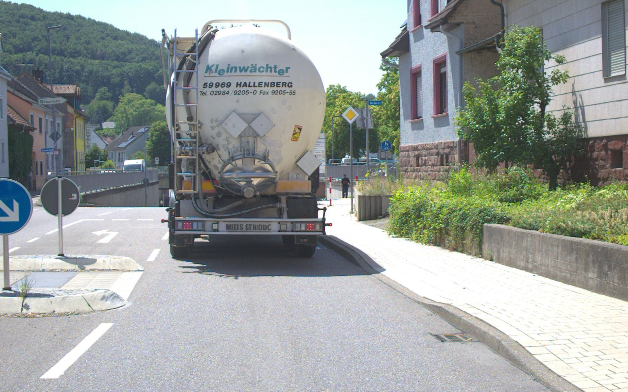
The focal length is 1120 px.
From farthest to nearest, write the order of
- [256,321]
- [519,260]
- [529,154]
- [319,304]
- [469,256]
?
[529,154] > [469,256] > [519,260] > [319,304] > [256,321]

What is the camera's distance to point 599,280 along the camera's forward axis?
1225 centimetres

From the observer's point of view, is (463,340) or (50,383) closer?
(50,383)

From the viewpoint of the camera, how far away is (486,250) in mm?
17047

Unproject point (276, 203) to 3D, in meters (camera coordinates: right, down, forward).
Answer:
(-0.55, 0.17, 17.47)

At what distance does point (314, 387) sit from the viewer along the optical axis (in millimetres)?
7934

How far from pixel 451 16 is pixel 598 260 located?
59.8 ft

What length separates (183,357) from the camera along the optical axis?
355 inches

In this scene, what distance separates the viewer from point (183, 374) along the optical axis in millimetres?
8262

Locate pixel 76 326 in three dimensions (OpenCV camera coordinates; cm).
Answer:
(-233, 132, 1109)

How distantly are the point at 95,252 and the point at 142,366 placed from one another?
12.0 m

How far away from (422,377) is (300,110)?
29.7ft

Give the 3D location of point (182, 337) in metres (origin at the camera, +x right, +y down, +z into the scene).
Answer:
(-1.17, 1.30, 10.11)

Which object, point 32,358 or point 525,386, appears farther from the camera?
point 32,358

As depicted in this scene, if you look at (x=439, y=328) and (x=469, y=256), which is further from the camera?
(x=469, y=256)

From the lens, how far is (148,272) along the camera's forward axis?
16.4m

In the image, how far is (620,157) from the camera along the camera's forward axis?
1929cm

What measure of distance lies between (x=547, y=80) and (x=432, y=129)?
13675mm

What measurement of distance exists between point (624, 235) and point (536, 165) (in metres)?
7.57

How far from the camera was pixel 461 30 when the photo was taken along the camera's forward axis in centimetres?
3068

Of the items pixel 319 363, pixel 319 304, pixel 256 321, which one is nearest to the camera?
pixel 319 363

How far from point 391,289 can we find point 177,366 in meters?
6.07

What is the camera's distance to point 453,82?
32.9 meters
